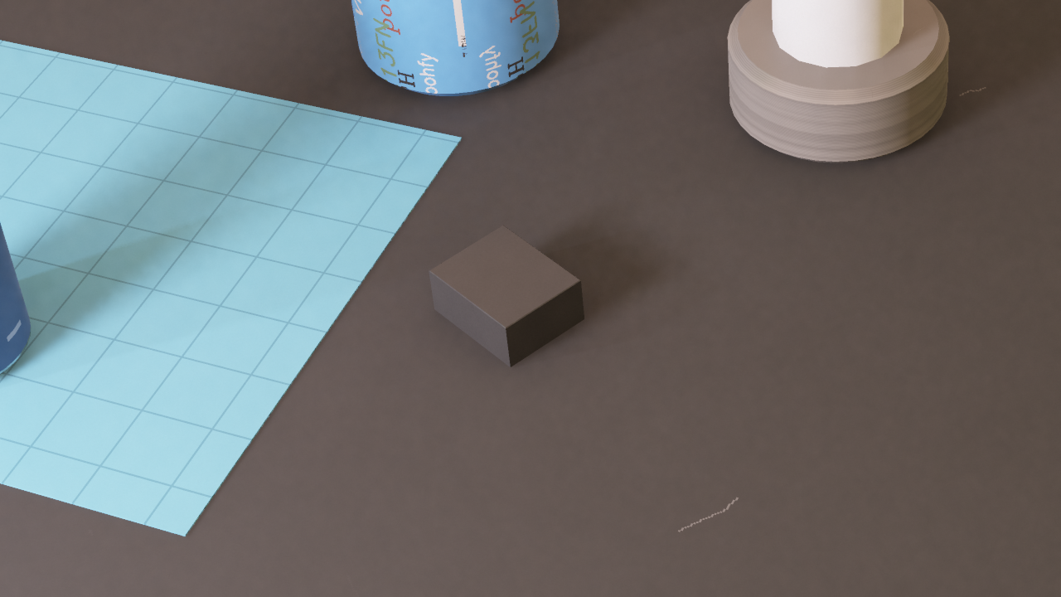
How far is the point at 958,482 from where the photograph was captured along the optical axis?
2.604ft

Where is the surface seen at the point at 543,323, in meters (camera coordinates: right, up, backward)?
(0.005, -0.009, -0.851)

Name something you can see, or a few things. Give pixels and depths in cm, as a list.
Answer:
- block [506, 295]: 85.0 cm

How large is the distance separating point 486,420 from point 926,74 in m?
0.217

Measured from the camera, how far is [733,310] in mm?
863

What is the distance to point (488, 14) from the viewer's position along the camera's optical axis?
939 mm

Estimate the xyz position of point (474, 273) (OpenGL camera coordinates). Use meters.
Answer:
(-0.020, 0.009, -0.861)

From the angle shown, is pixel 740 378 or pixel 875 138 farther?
pixel 875 138

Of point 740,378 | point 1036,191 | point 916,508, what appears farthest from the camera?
point 1036,191

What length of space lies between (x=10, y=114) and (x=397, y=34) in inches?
6.52

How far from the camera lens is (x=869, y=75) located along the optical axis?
2.953ft

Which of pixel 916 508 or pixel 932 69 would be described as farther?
pixel 932 69

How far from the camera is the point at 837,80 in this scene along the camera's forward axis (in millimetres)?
899

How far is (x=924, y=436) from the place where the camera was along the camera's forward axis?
0.810 metres

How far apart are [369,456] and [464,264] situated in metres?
0.083

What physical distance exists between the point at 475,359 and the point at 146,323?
0.408 feet

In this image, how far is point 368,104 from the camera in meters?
0.970

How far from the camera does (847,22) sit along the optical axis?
891 millimetres
